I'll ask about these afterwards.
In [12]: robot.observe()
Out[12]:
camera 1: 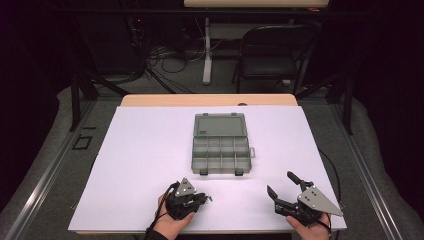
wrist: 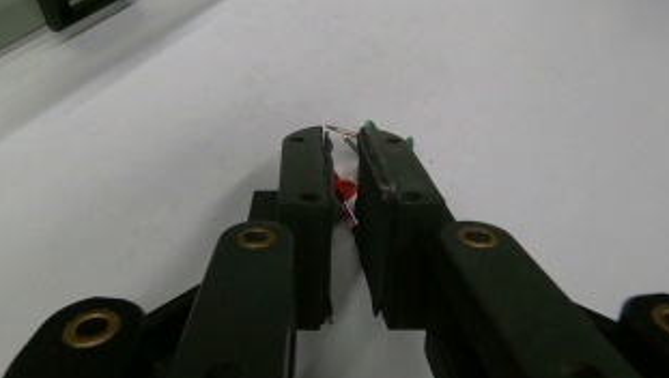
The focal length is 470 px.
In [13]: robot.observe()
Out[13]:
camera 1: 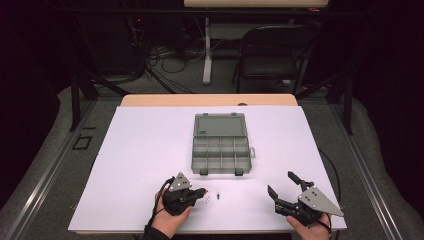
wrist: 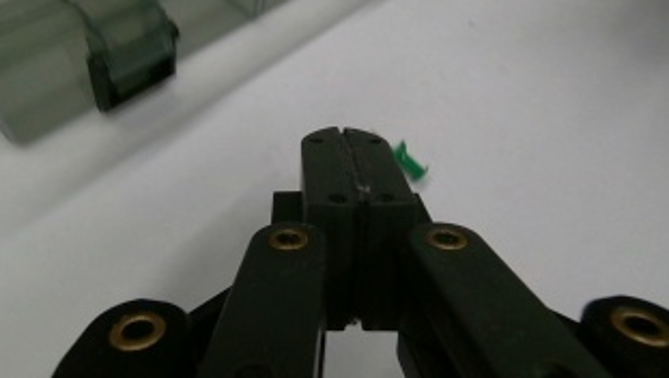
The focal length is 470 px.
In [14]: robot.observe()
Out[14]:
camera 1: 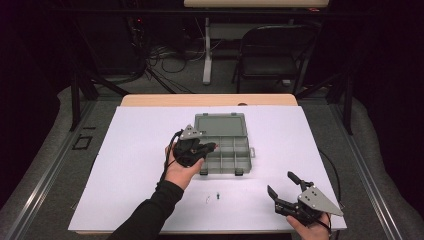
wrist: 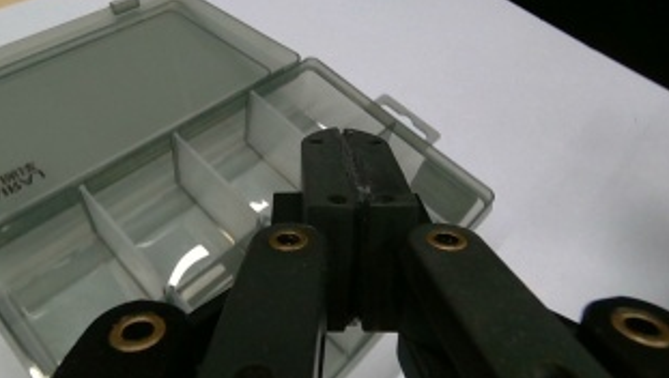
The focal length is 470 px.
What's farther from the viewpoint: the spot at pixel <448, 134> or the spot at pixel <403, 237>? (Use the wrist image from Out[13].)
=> the spot at pixel <448, 134>
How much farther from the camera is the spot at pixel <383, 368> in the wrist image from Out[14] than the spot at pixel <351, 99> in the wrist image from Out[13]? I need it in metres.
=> 0.05 m
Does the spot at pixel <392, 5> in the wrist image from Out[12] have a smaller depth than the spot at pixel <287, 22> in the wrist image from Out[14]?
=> yes
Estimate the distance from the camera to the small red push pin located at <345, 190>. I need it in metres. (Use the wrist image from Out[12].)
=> about 0.10 m
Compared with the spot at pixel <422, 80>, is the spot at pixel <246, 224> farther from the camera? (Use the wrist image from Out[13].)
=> no
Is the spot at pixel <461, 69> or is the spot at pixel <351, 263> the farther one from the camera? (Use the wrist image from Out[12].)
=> the spot at pixel <461, 69>
